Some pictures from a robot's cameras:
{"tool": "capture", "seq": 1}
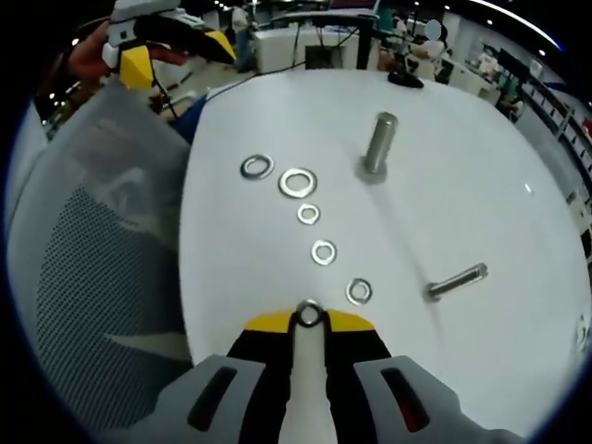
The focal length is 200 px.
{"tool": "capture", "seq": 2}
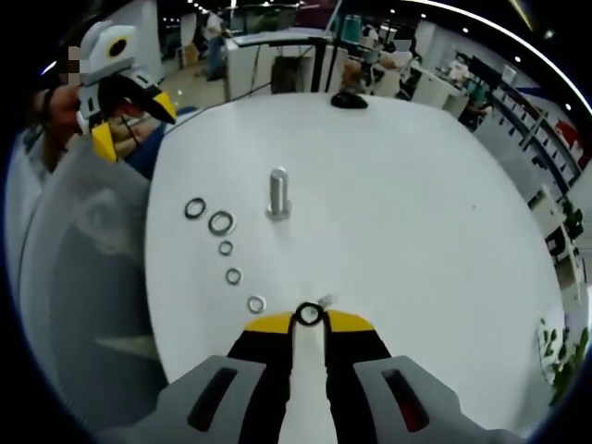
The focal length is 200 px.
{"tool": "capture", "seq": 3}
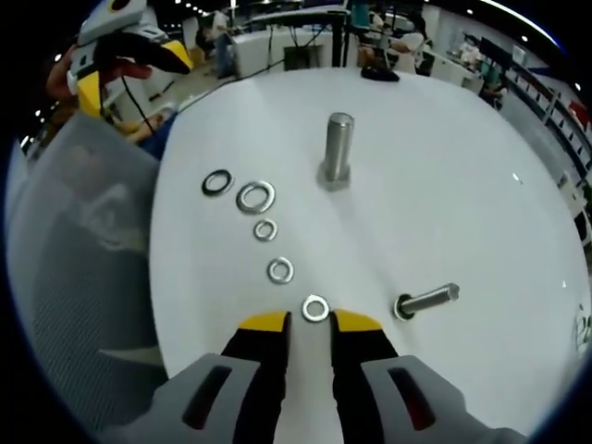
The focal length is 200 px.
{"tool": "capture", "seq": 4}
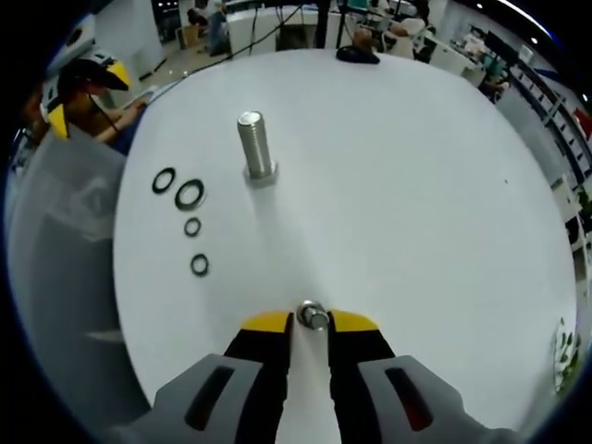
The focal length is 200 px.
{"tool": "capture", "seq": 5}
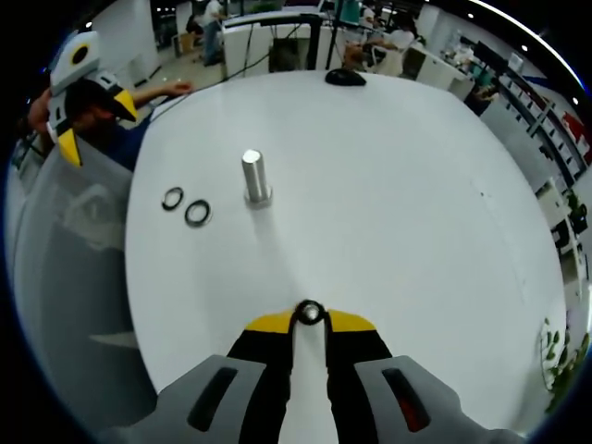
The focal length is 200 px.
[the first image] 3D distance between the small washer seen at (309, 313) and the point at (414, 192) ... 0.150 m
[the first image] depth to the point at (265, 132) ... 0.225 m
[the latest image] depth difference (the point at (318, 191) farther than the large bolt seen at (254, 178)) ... 0.052 m
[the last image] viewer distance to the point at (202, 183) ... 0.222 m
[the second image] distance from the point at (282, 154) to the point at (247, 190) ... 0.097 m
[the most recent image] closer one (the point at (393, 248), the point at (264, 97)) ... the point at (393, 248)
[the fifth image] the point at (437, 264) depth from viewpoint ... 0.196 m
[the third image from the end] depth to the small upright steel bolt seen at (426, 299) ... 0.087 m
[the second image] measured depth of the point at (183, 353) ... 0.147 m
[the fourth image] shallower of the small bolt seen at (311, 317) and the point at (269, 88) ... the small bolt seen at (311, 317)
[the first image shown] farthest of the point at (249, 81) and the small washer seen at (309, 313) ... the point at (249, 81)
